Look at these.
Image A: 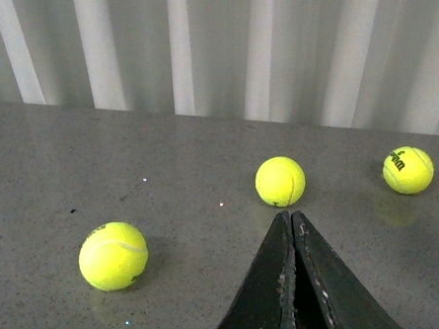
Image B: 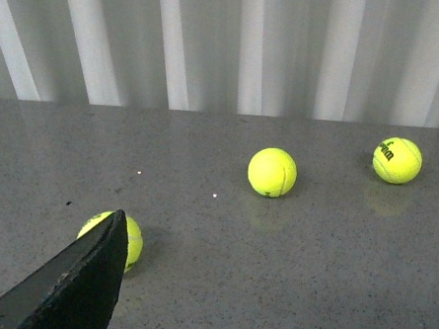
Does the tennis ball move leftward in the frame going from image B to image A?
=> yes
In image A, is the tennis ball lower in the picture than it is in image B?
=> yes
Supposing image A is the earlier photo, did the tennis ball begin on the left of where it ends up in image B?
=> yes
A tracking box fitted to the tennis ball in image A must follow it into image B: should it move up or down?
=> up
